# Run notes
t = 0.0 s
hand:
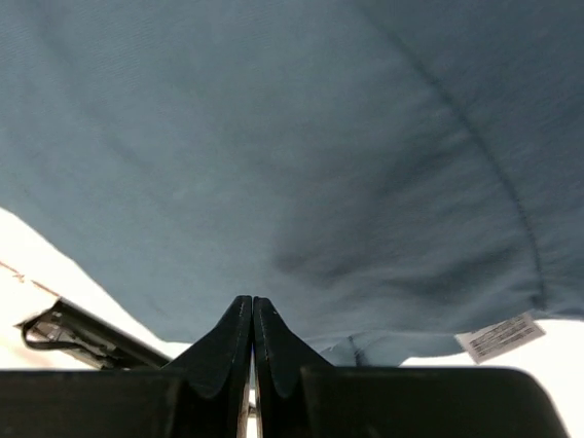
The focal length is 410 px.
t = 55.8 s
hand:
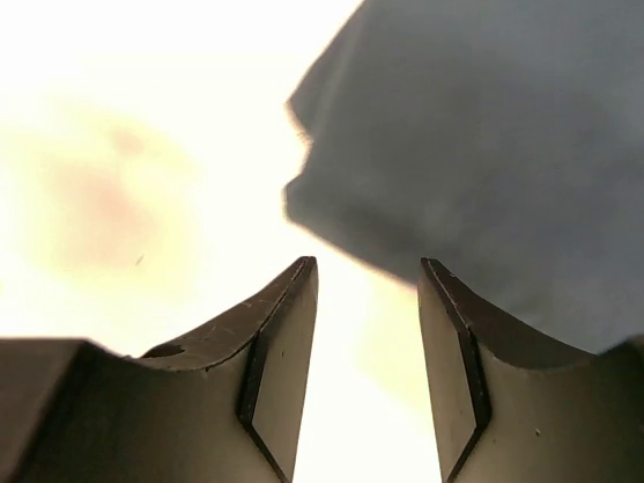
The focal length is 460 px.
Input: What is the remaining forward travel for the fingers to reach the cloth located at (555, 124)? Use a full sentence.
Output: The gripper's remaining advance to be level with the cloth located at (555, 124) is 3.9 cm.
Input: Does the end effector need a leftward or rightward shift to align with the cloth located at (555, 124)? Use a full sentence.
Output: To reach the cloth located at (555, 124), the hand has to go right.
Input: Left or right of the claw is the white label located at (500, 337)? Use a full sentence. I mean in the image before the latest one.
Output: The side of the gripper that the white label located at (500, 337) is on is the right.
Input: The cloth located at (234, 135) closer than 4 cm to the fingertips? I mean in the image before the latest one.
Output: no
